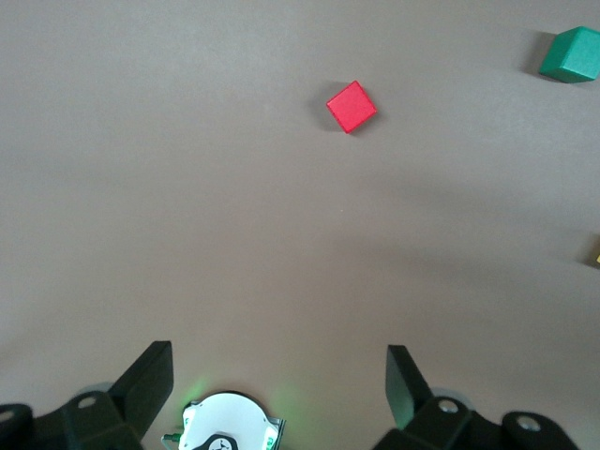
[request] How distant is the green cube seen at x=572, y=61 from the red block seen at x=351, y=107?
[reply] 27.5 centimetres
[request] Width of the red block seen at x=351, y=107 please.
[reply] 4.9 centimetres
